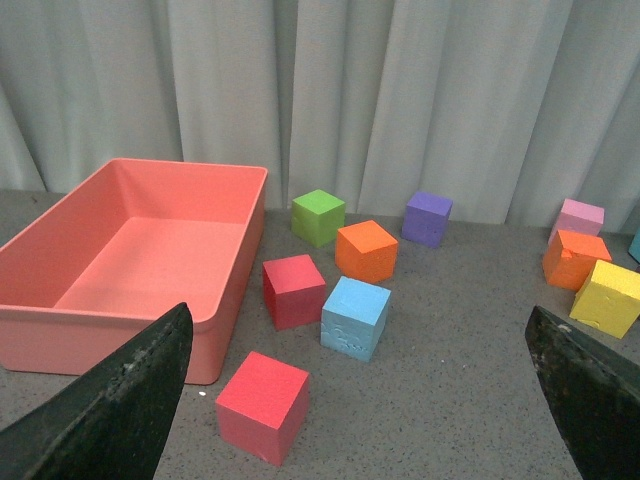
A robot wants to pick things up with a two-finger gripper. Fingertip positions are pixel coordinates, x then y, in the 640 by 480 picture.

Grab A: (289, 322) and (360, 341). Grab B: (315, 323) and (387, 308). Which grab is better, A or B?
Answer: B

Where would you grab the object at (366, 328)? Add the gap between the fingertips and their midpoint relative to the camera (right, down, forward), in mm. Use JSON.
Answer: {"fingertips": [[317, 312], [395, 325]], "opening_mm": 90, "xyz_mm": [41, 83, 454]}

